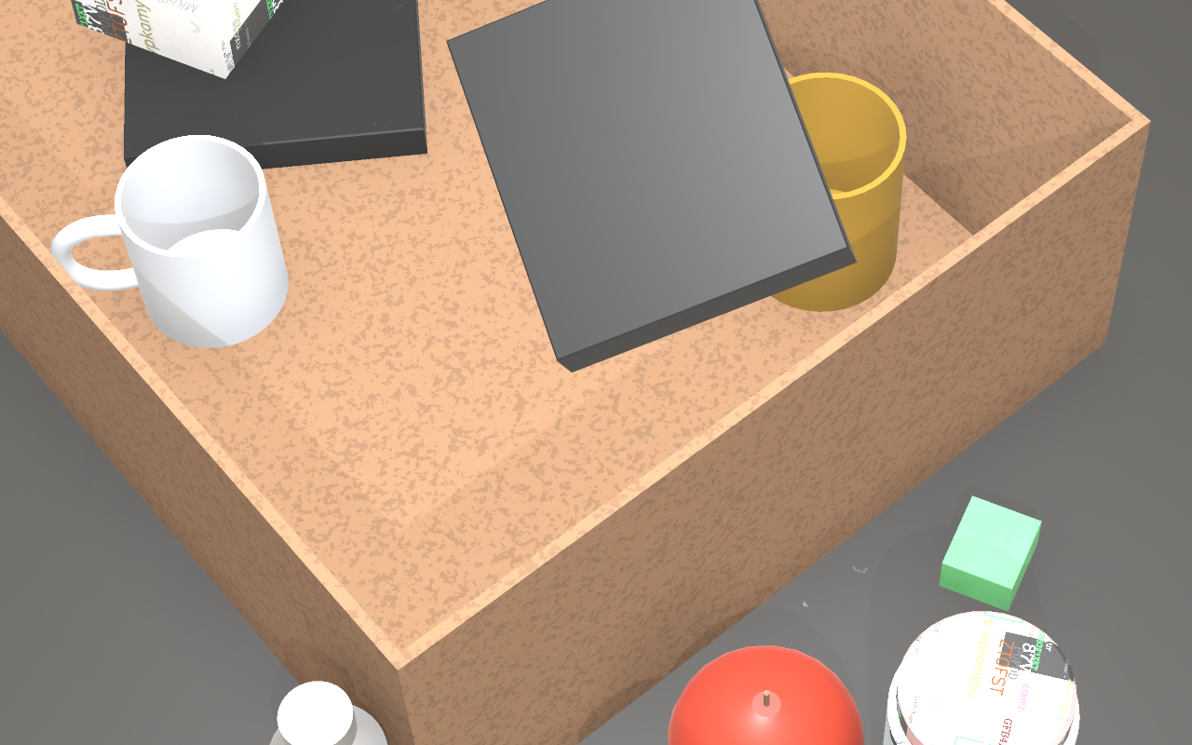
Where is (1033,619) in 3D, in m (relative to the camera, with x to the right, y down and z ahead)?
(0.196, 0.111, 1.209)

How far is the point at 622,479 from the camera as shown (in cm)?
125.5

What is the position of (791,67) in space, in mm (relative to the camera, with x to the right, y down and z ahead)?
(99, -155, 1377)

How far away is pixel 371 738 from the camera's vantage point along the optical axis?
108.4 centimetres

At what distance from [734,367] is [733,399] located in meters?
0.018

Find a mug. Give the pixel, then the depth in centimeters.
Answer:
[191,216], 132.6 centimeters

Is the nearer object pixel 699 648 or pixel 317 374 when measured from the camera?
pixel 699 648

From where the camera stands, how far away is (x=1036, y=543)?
48.16 inches

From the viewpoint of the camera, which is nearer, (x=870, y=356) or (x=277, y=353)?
(x=870, y=356)

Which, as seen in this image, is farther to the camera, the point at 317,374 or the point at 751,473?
the point at 317,374

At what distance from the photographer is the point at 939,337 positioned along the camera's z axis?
1.150 metres

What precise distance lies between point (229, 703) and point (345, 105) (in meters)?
0.322

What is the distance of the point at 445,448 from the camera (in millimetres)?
1268

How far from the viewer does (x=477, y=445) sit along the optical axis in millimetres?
1268

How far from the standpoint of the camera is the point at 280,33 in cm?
138.4

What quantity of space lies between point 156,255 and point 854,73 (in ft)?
1.152

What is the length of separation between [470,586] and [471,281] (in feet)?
0.554

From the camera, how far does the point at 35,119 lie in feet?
4.551
